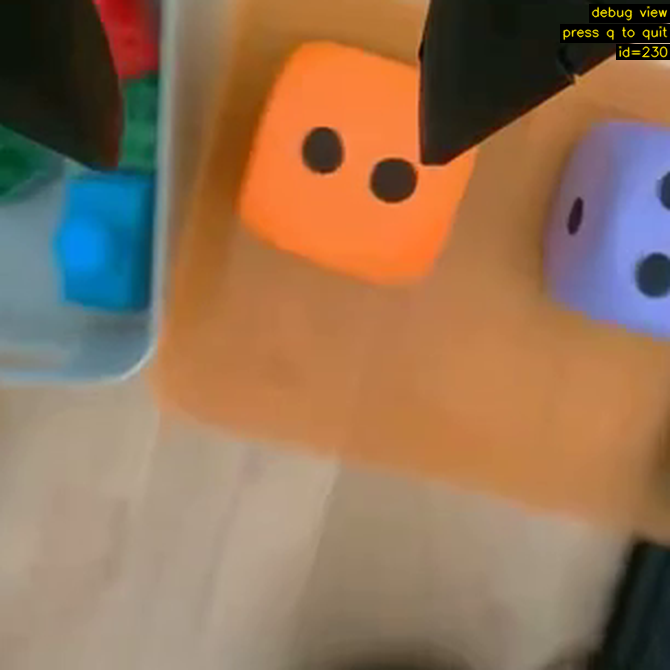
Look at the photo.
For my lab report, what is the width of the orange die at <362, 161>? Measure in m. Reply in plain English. Approximately 0.08 meters.
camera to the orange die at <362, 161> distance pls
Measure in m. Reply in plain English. Somewhere near 0.26 meters.
